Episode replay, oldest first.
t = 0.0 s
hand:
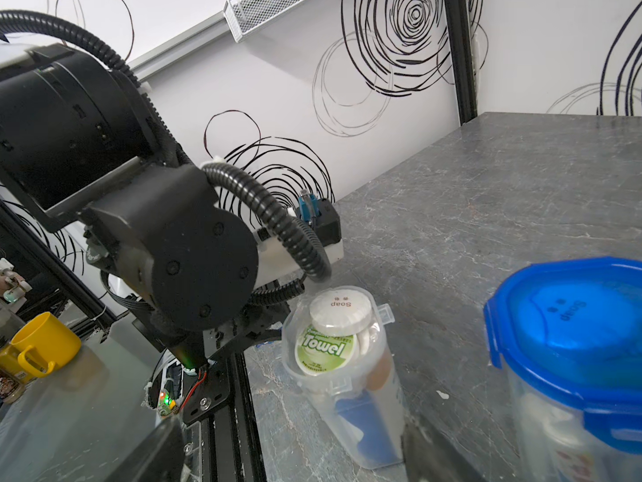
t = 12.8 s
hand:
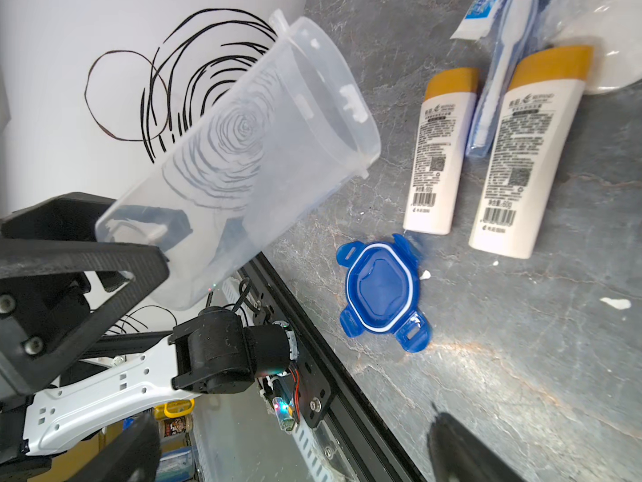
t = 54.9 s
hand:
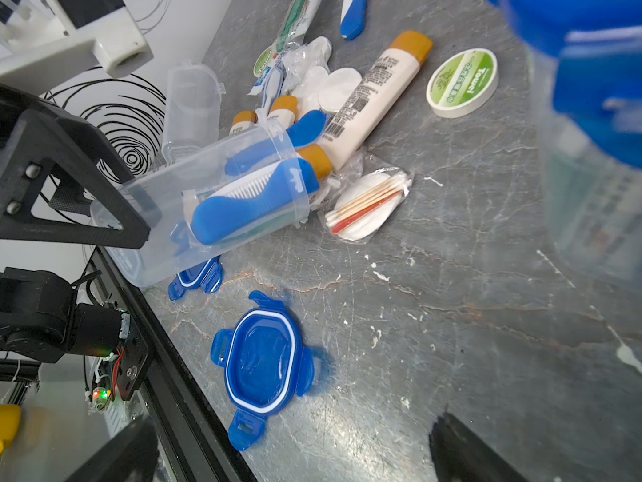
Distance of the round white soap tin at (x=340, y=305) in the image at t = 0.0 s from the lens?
It's about 214 millimeters away.
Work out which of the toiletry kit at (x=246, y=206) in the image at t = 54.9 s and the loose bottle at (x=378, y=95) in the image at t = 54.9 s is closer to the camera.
The toiletry kit is nearer the lens.
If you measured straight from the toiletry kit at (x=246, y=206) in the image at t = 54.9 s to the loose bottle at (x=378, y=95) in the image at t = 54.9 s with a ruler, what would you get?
Best guess: 138 millimeters.
